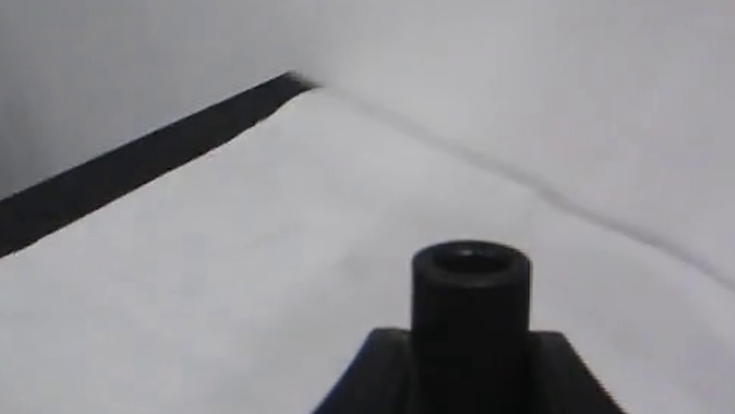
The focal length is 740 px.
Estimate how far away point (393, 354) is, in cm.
10.4
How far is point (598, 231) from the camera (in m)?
0.659
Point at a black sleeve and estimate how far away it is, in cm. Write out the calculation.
Position in the image: (471, 302)
Opposite edges: (412, 369), (532, 367)
Size in pixels = √((532 - 412)² + (369 - 367)²) = 120 px
Real size ≈ 1.7 cm
Depth = focal length × real size / size in pixels = 740 × 1.7 / 120 = 10.5 cm
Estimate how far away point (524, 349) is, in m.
0.106
